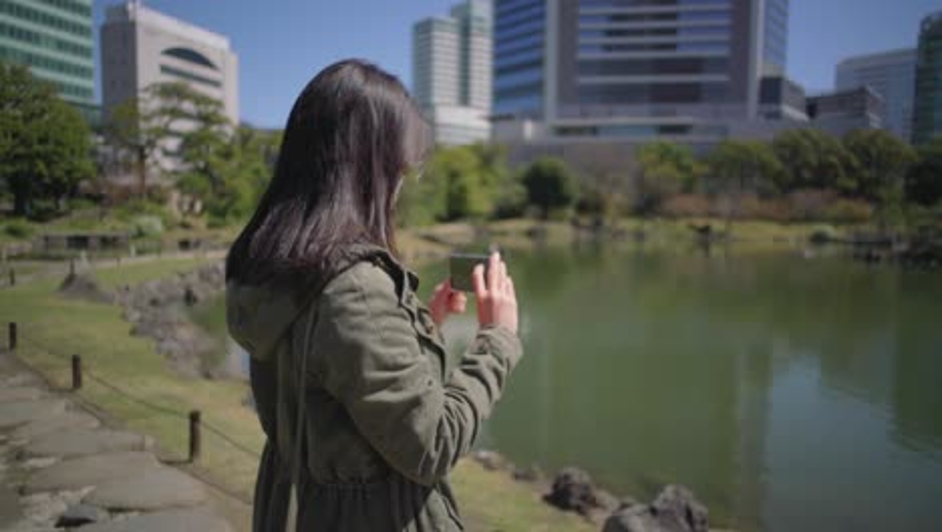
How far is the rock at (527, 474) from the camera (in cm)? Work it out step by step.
Endpoints: (512, 475), (542, 472)
Actual size: about 27.1 cm
Size in pixels = sqrt((542 - 512)^2 + (475 - 472)^2) = 30 px
Focal length: about 660 px
Depth = focal length * actual size / size in pixels = 660 * 27.1 / 30 = 596.2 cm
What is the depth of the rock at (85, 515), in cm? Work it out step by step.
Endpoints: (55, 524), (107, 512)
Actual size: about 26.5 cm
Size in pixels = sqrt((107 - 55)^2 + (524 - 512)^2) = 53 px
Depth = focal length * actual size / size in pixels = 660 * 26.5 / 53 = 330.0 cm
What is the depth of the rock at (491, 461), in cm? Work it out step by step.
Endpoints: (472, 454), (506, 465)
Actual size: about 32.9 cm
Size in pixels = sqrt((506 - 472)^2 + (465 - 454)^2) = 36 px
Depth = focal length * actual size / size in pixels = 660 * 32.9 / 36 = 603.2 cm
